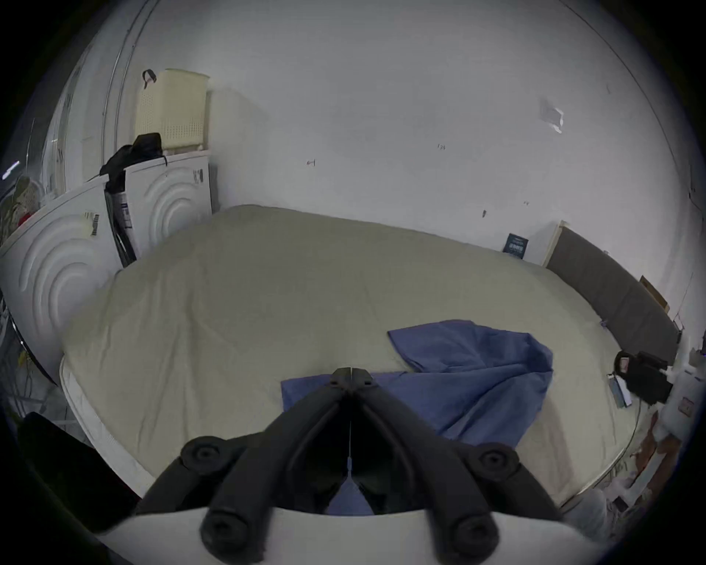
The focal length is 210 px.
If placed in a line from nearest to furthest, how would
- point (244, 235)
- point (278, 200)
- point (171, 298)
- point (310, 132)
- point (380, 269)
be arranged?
point (171, 298) < point (380, 269) < point (244, 235) < point (310, 132) < point (278, 200)

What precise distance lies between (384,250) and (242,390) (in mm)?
617

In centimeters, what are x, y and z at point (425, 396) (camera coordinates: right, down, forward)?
(10.6, 16.7, 26.8)

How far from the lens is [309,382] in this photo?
280mm

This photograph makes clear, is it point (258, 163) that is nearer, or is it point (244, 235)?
point (244, 235)

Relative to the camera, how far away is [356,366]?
326 millimetres

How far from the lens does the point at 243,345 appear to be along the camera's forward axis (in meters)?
0.321

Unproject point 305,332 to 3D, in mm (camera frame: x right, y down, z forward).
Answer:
(-89, 90, 371)

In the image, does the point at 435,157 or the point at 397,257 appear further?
the point at 435,157

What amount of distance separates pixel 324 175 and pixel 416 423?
111.7 cm

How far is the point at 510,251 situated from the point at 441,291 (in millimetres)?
933

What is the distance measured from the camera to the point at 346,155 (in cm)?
91.8

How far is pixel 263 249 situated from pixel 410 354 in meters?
0.525

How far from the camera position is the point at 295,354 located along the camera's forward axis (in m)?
0.327

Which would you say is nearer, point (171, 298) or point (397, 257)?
point (171, 298)

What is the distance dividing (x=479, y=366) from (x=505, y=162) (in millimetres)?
1108

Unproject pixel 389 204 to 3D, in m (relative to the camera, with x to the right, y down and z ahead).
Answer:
(0.188, -0.414, 1.031)

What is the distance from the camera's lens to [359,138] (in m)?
0.864

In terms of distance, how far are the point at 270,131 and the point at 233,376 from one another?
1.151 metres

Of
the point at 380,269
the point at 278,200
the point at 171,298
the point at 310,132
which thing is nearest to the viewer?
the point at 171,298

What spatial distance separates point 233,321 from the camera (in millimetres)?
359

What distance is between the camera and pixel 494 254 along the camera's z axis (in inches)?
37.27

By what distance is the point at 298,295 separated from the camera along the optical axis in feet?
1.494
